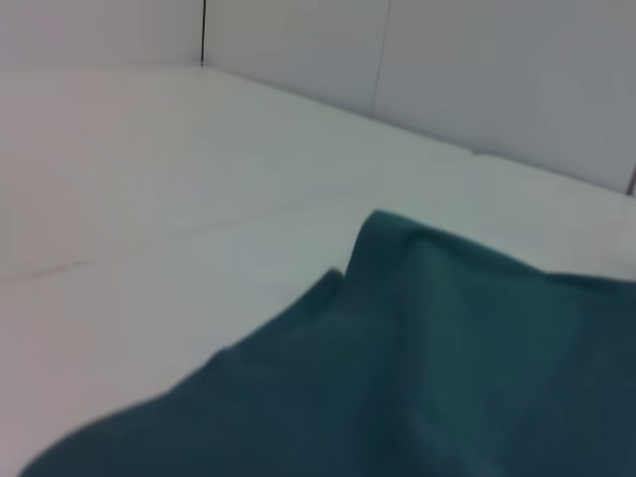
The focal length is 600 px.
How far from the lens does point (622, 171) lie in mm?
726

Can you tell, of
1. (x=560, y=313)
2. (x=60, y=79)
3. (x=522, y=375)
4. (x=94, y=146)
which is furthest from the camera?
(x=60, y=79)

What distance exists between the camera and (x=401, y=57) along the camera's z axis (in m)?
0.883

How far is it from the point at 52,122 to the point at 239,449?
560 mm

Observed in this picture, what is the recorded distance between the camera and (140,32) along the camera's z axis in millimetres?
1026

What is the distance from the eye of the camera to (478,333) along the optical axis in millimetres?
375

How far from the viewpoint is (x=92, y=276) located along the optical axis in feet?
1.303

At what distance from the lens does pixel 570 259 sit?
51.9cm

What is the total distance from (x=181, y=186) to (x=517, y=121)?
1.516 ft

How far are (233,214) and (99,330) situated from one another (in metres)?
0.200

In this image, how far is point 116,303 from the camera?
371 millimetres

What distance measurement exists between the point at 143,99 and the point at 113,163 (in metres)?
0.280

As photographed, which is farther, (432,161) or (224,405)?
(432,161)

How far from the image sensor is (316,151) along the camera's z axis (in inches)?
28.86

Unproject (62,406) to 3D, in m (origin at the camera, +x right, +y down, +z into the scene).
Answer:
(-0.116, 0.077, 0.284)

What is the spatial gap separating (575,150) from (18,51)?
779 millimetres

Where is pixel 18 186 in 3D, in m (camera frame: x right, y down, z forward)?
(-0.248, -0.048, 0.518)

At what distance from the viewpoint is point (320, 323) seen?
1.190 ft

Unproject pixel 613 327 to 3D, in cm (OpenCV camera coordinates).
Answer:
(20.3, 5.7, 41.1)

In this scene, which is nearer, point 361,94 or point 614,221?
point 614,221

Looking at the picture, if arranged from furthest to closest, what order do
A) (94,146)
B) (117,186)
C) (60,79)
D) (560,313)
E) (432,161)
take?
(60,79) > (432,161) > (94,146) > (117,186) > (560,313)

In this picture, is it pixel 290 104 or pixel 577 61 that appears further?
pixel 290 104

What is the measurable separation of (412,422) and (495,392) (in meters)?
0.068
